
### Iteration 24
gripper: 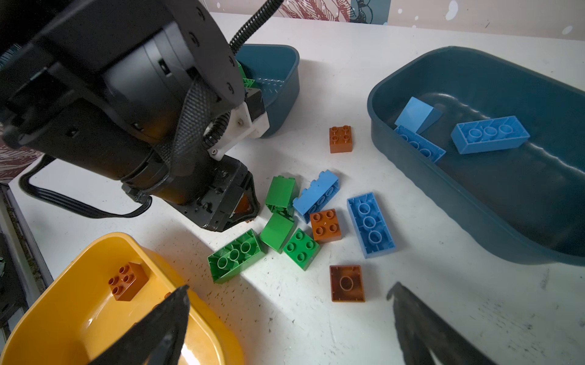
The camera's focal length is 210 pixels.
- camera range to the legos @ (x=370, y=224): 24.0 centimetres
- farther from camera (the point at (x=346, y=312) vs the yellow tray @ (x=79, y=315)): The yellow tray @ (x=79, y=315)
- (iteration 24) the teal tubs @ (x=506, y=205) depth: 22.6 centimetres

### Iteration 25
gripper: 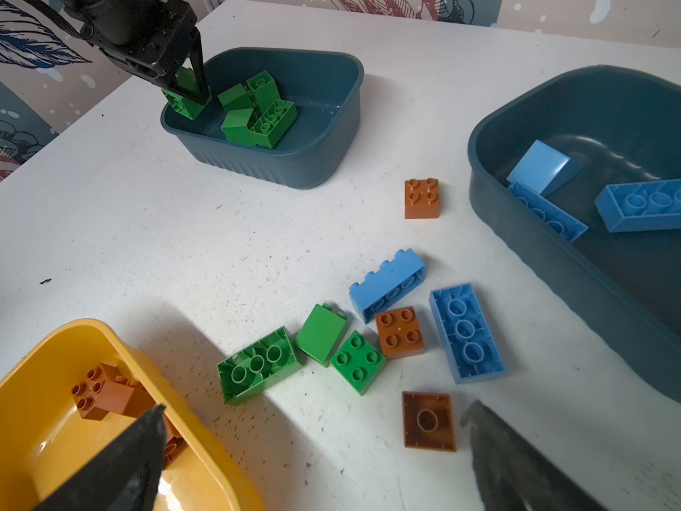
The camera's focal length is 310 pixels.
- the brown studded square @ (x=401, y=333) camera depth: 24.4 centimetres
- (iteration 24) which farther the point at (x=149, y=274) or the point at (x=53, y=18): The point at (x=149, y=274)
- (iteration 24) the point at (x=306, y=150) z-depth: 32.7 centimetres

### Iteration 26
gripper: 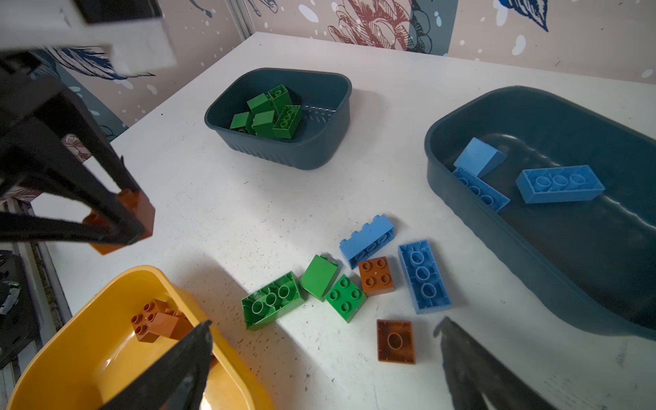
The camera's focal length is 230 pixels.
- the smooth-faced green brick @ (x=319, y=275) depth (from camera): 26.2 centimetres
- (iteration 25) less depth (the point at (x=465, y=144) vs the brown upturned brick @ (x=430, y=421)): The brown upturned brick @ (x=430, y=421)
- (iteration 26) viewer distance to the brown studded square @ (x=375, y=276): 24.5 centimetres
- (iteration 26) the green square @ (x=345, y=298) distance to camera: 24.0 centimetres
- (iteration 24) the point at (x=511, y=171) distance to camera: 24.0 centimetres
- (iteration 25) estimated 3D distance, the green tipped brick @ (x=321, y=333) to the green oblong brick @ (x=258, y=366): 5.9 centimetres
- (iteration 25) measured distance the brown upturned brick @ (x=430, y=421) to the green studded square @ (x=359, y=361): 5.9 centimetres
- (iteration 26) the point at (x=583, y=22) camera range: 33.6 centimetres
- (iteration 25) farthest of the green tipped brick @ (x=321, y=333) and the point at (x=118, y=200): The point at (x=118, y=200)
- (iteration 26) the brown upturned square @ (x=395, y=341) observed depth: 21.1 centimetres
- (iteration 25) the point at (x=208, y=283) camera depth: 31.8 centimetres
